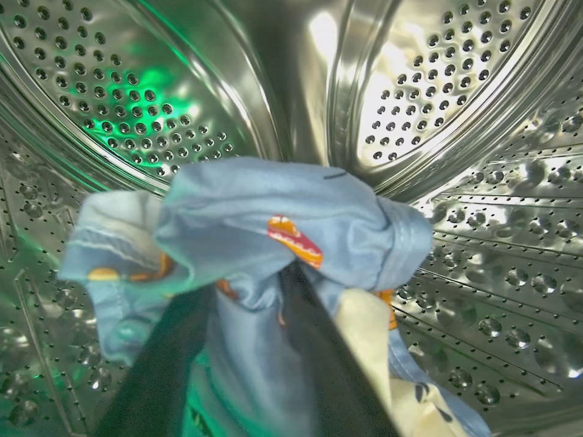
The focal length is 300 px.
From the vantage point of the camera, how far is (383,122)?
0.312 meters

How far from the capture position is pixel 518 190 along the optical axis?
10.79 inches

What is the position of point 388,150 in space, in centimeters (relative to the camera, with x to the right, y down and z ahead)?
(10.2, -7.2, 33.0)

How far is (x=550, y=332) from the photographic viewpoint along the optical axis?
21.4cm

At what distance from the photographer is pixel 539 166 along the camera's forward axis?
269mm

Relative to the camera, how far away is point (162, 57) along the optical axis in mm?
246

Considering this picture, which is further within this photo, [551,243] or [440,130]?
[440,130]

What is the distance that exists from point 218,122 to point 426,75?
0.202 m

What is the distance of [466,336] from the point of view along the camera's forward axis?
0.239 metres

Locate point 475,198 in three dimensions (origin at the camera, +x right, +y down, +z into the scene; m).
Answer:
(0.169, -0.019, 0.296)

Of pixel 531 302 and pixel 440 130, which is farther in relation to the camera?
pixel 440 130

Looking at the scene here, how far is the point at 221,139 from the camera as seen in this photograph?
0.979ft

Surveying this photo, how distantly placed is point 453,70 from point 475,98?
1.41 inches

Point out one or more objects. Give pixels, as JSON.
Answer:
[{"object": "clothes", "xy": [255, 206]}]

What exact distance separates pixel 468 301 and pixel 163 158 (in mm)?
305

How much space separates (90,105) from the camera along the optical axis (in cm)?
25.2

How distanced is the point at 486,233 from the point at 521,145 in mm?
88
